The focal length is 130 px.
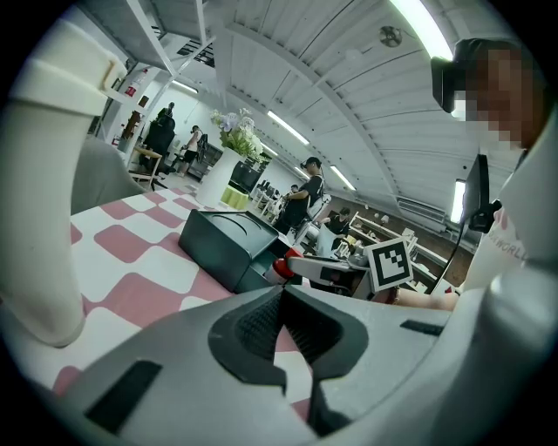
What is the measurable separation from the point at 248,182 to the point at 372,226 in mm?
4366

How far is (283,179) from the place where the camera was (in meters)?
4.539

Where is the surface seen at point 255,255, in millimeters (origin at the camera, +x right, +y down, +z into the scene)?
(-43, 63, 228)

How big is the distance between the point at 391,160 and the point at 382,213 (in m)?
1.915

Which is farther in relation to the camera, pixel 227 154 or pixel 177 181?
pixel 177 181

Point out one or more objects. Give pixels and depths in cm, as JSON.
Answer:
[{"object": "box", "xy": [221, 244], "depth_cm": 20.2}]

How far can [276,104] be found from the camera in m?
2.713

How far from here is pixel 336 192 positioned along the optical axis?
458.1 centimetres

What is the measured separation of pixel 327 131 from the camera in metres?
2.728

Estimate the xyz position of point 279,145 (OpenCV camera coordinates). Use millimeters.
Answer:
(-22, -2748, 4404)

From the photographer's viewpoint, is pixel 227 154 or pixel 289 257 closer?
pixel 289 257

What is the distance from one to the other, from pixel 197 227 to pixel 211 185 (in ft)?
1.017

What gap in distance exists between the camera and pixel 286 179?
455.0 cm

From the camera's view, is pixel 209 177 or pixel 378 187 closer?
pixel 209 177

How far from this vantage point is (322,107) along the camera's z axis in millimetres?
2076

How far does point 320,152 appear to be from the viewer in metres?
3.900

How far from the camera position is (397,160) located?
2057mm

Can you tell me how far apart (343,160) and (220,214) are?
4.164 meters
